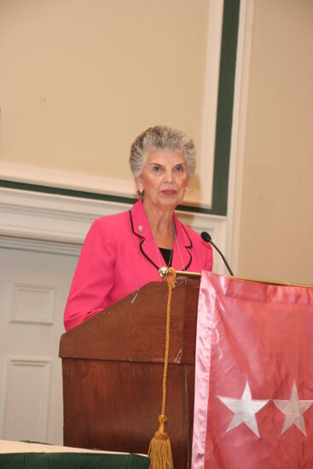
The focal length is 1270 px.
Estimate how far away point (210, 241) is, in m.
4.789
